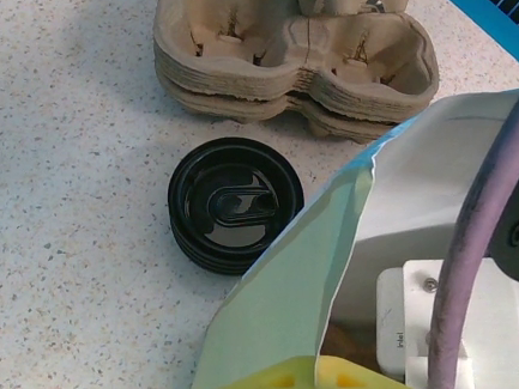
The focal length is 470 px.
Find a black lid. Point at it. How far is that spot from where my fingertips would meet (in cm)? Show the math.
Where the fingertips would meet: pixel (315, 382), depth ≈ 9.3 cm
Black lid: pixel (235, 194), depth ≈ 33.0 cm
Ahead = object depth - fingertip depth = 33.0 - 9.3 = 23.7 cm
Right of the fingertips ≈ -5.3 cm
Down from the fingertips ≈ -4.6 cm
Distance = √(ahead² + right² + down²) = √(23.7² + (-5.3)² + (-4.6)²) = 24.7 cm
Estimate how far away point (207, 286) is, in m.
0.338
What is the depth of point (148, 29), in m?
0.409
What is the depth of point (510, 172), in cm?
8.4
